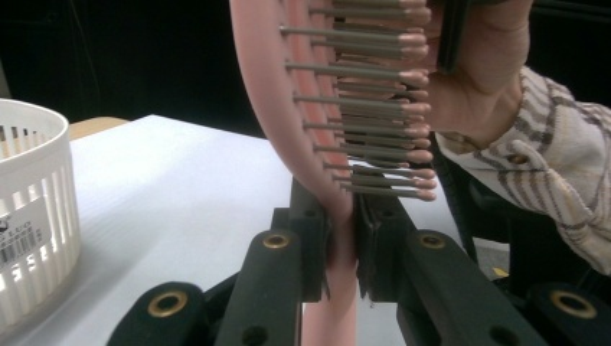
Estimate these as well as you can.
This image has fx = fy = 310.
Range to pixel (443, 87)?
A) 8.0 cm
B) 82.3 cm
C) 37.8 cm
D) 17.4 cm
D
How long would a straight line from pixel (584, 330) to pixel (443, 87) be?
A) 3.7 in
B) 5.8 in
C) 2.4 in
B
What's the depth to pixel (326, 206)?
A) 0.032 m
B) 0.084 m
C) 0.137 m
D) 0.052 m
B
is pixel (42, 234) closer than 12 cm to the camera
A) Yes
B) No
B
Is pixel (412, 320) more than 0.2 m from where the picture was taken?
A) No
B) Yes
A
